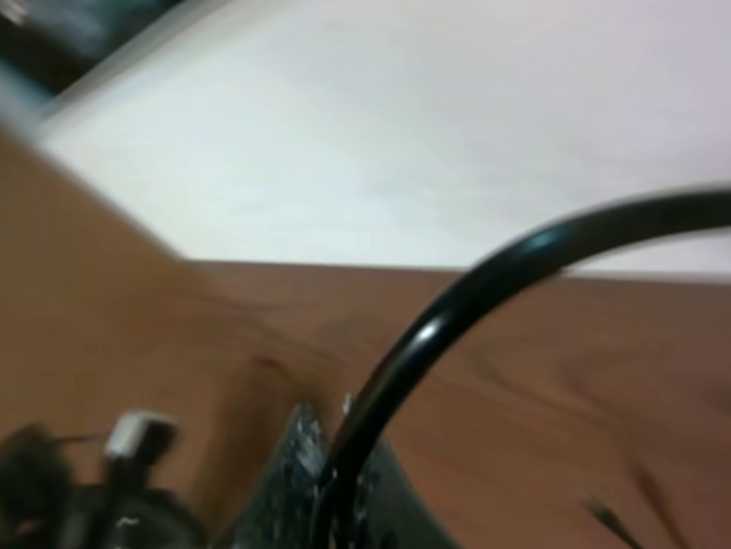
The real-world distance between pixel <501, 324> and pixel <629, 334> is approximately 11.7 cm.
Measured from the camera, pixel <501, 324> sits behind pixel <584, 243> by 45.7 cm.
The distance from the camera to pixel <676, 52> is 29.1 cm.
The depth of pixel <577, 105> is 34.3 cm.
Pixel <577, 105> and pixel <605, 494> are 28.6 cm apart.
